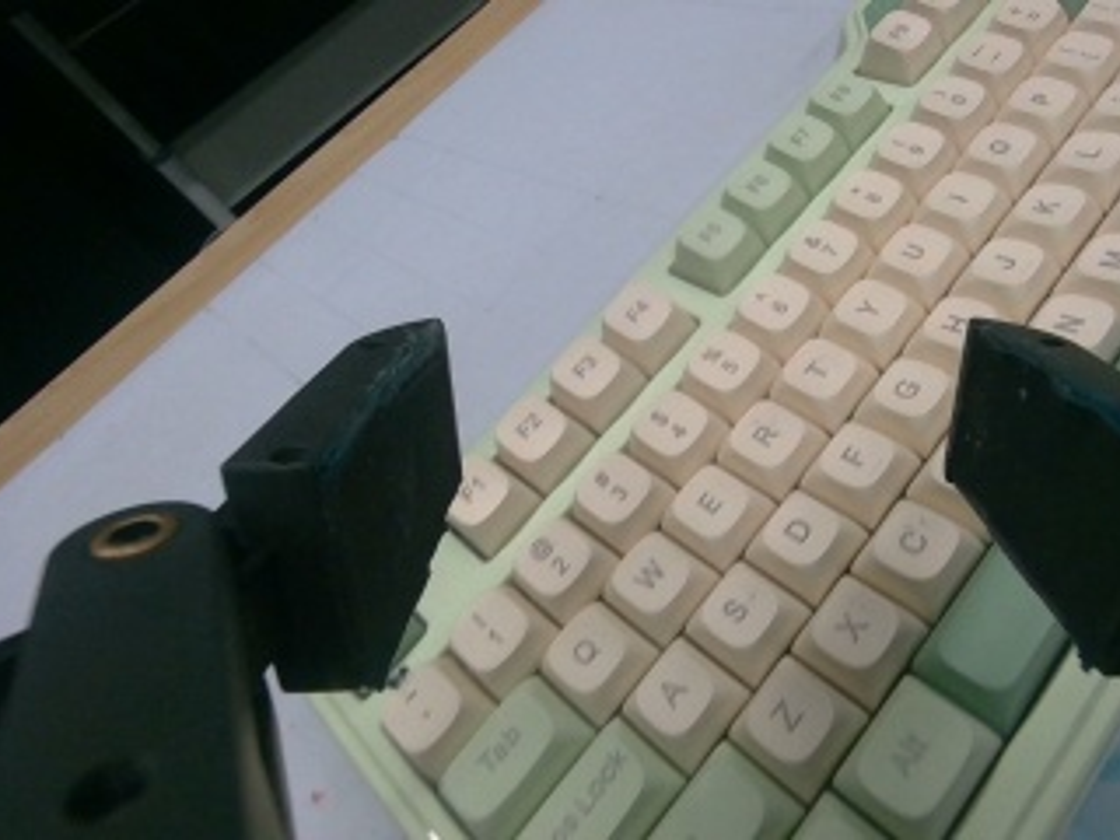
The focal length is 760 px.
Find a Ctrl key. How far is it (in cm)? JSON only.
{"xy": [509, 768], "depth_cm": 13.6}
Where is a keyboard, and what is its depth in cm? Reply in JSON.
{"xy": [733, 645], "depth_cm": 13.6}
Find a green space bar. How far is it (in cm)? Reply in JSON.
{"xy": [988, 656], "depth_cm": 12.2}
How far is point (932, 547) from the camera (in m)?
0.134
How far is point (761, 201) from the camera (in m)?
0.191
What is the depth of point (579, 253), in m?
0.266
